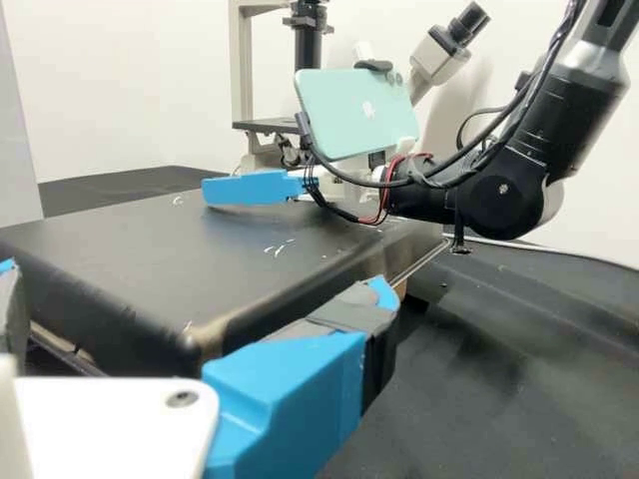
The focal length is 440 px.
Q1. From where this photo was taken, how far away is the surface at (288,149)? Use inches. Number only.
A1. 29.1

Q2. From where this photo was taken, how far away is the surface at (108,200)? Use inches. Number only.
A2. 35.0

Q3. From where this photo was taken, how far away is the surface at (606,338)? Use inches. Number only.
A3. 17.1

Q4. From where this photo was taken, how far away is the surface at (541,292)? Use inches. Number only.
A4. 20.5

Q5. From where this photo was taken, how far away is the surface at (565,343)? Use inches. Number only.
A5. 16.7

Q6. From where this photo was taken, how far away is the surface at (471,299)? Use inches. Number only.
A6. 19.9

